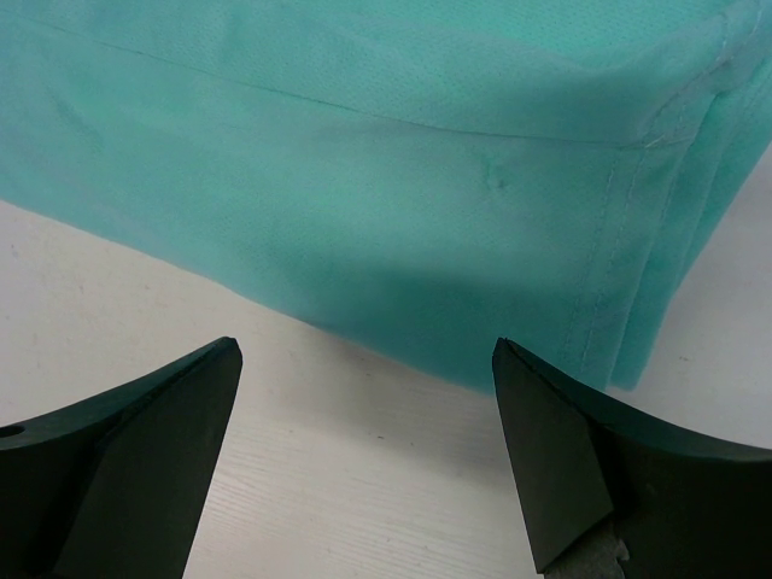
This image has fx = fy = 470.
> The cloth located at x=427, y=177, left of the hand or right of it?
right
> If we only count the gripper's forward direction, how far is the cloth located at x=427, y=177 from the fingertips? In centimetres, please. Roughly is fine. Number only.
5
